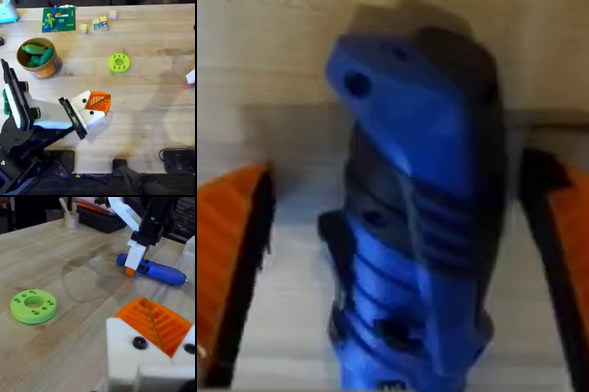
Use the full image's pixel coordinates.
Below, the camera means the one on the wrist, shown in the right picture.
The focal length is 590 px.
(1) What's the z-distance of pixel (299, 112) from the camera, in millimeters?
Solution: About 180 millimeters
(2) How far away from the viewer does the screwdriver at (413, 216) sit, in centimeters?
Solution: About 17 centimeters
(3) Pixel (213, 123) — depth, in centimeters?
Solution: About 18 centimeters
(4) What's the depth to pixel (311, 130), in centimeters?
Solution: About 18 centimeters
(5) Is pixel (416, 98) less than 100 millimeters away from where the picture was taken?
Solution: No
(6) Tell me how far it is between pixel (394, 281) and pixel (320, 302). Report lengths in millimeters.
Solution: About 52 millimeters
